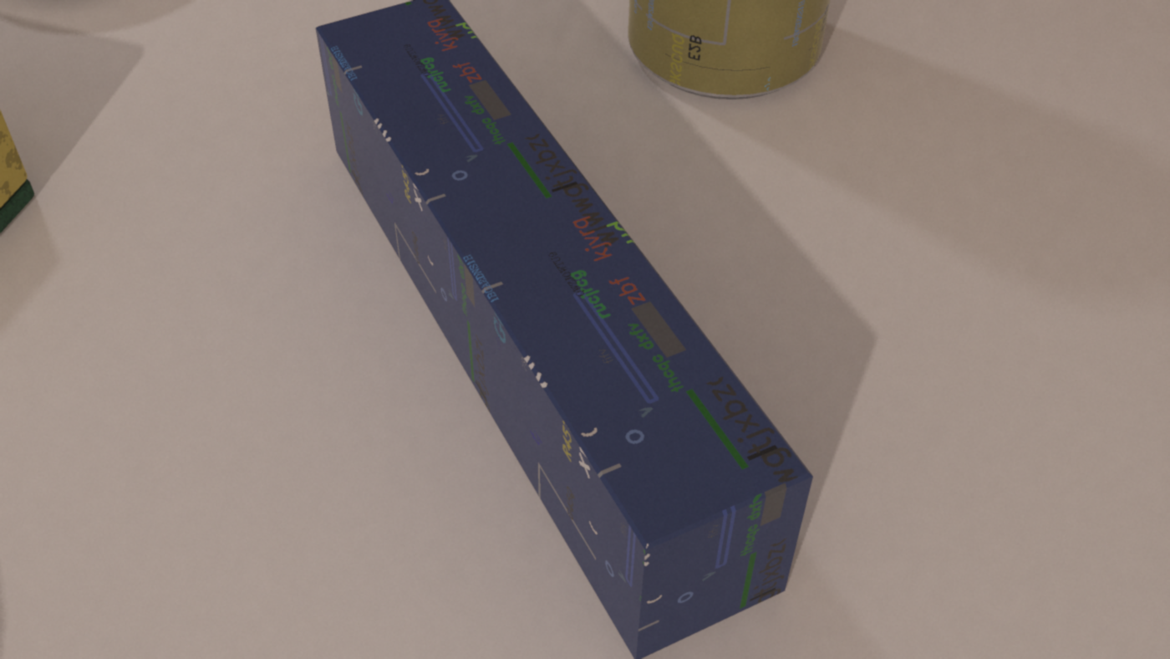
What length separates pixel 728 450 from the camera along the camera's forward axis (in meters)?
0.272

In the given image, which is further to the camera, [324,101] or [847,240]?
[324,101]

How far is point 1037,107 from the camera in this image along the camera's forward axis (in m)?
0.426

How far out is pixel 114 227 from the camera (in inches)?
15.08

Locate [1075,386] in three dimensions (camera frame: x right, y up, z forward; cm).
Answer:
(13.1, -1.5, 34.7)

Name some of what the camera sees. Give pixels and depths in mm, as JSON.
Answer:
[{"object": "box", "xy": [565, 330], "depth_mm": 294}]

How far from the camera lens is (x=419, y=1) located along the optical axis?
37.9cm

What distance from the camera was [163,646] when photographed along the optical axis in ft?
0.961

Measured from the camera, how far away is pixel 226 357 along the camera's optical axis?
350 mm

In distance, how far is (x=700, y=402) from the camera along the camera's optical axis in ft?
0.920

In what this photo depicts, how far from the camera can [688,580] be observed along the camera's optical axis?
0.902 ft

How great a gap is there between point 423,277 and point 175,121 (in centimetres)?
11.9

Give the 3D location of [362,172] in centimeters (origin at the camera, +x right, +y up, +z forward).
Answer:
(-6.5, 4.6, 38.1)

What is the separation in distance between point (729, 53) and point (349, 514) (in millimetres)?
191

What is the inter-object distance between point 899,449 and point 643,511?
0.099m

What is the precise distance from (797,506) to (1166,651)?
0.316ft

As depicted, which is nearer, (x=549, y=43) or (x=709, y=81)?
(x=709, y=81)
